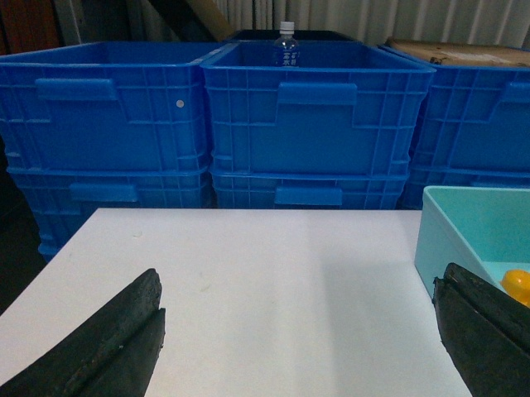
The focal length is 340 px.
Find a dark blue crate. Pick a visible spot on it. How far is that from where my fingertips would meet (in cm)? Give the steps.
Where the fingertips would meet: pixel (301, 280), depth ≈ 10.0 cm
Dark blue crate: pixel (339, 113), depth ≈ 47.2 cm
Ahead = object depth − fingertip depth = 47.2 − 10.0 = 37.2 cm
Right of the fingertips ≈ 8.6 cm
Down from the fingertips ≈ -15.2 cm
Distance = √(ahead² + right² + down²) = √(37.2² + 8.6² + (-15.2)²) = 41.1 cm
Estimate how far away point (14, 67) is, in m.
0.438
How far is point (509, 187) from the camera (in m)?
0.549
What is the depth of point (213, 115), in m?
0.483
